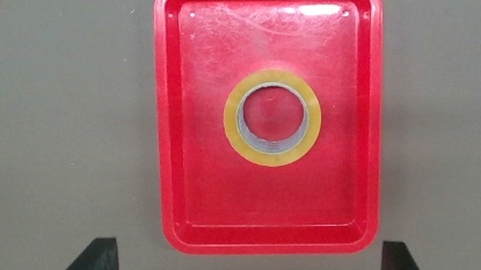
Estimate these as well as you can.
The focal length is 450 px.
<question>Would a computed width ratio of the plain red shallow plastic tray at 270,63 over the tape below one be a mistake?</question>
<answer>yes</answer>
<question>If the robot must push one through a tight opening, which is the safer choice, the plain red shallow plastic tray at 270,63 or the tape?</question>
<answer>the tape</answer>
